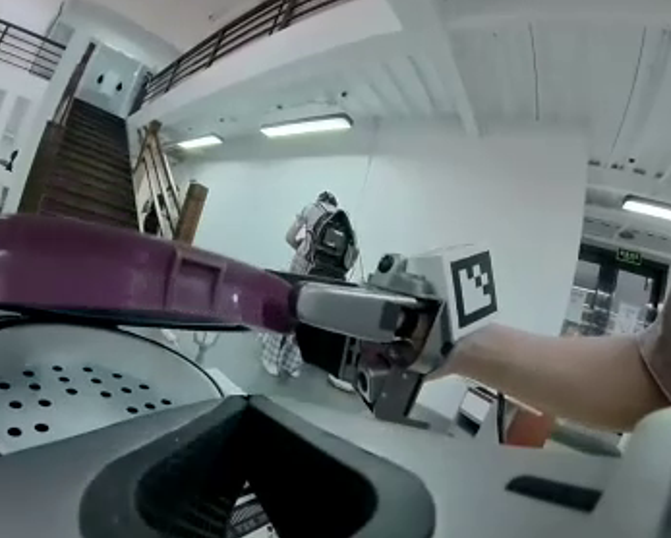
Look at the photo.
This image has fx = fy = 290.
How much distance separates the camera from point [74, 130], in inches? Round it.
118in
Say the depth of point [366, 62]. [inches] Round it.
78in
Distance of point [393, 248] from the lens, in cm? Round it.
285cm
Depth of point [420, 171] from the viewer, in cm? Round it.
282cm
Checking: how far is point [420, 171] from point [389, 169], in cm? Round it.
32cm
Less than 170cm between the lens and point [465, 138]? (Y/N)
N
